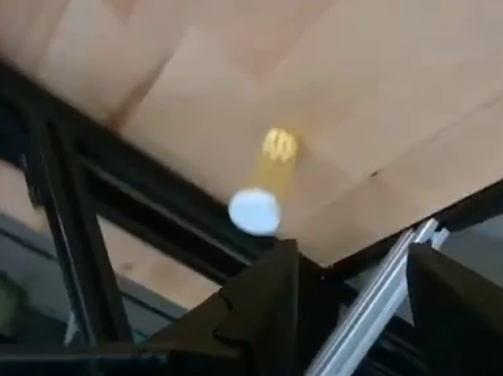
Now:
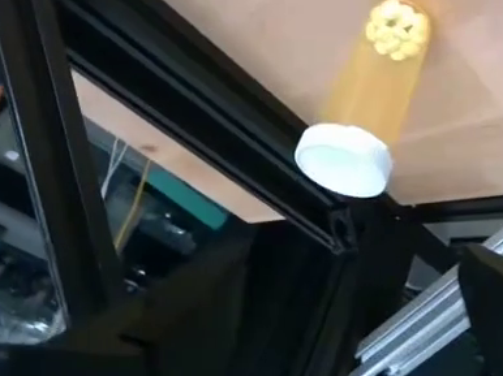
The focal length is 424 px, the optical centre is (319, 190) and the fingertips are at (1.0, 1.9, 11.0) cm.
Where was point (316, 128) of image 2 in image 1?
[239, 198]
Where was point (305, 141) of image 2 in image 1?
[233, 206]
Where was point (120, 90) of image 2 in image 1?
[119, 219]
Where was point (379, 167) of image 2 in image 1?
[276, 213]
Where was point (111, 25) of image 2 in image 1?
[115, 174]
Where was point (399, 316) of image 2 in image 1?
[331, 338]
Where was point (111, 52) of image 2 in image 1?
[113, 191]
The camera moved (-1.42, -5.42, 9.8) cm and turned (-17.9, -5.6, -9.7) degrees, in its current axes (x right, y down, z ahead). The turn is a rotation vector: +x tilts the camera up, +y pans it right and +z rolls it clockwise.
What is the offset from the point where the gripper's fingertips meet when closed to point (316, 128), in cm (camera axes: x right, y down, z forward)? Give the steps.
Same point in image 1: (239, 198)
Lens distortion: small
With the camera's turn undone = (239, 198) rotated by (17.9, 5.6, 9.7) degrees = (290, 52)
Disparity in y = 52 - 128 = -76 px
Pixels from centre = 52 - 190 = -138 px
Depth = (focal length * move down - pixels from centre * move ahead) / disparity = (424 * (-5.42) - (-138) * 9.8) / (-76) = (-2298.08 - (-1352.4)) / (-76) = -945.68 / (-76) = 12.4 cm
Right of the camera = (x - centre x) * depth / focal length = (316 - 319) * 12.4 / 424 = -0.1 cm
Down from the camera = (y - centre y) * depth / focal length = (128 - 190) * 12.4 / 424 = -1.8 cm
From the fingertips = (right, down, depth) - fingertips = (-0.1, -1.8, 12.4) - (1.0, 1.9, 11.0) = (-1.1, -3.7, 1.4) cm
Between the fingers? no
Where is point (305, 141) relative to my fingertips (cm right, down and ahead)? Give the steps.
Same point in image 1: (233, 206)
Lens distortion: small
With the camera's turn undone = (233, 206) rotated by (17.9, 5.6, 9.7) degrees = (283, 60)
Disparity in y = 60 - 141 = -81 px
Pixels from centre = 60 - 190 = -130 px
Depth = (focal length * move down - pixels from centre * move ahead) / disparity = (424 * (-5.42) - (-130) * 9.8) / (-81) = (-2298.08 - (-1274)) / (-81) = -1024.08 / (-81) = 12.6 cm
Right of the camera = (x - centre x) * depth / focal length = (305 - 319) * 12.6 / 424 = -0.4 cm
Down from the camera = (y - centre y) * depth / focal length = (141 - 190) * 12.6 / 424 = -1.5 cm
From the fingertips = (right, down, depth) - fingertips = (-0.4, -1.5, 12.6) - (1.0, 1.9, 11.0) = (-1.4, -3.4, 1.6) cm
Between the fingers? no
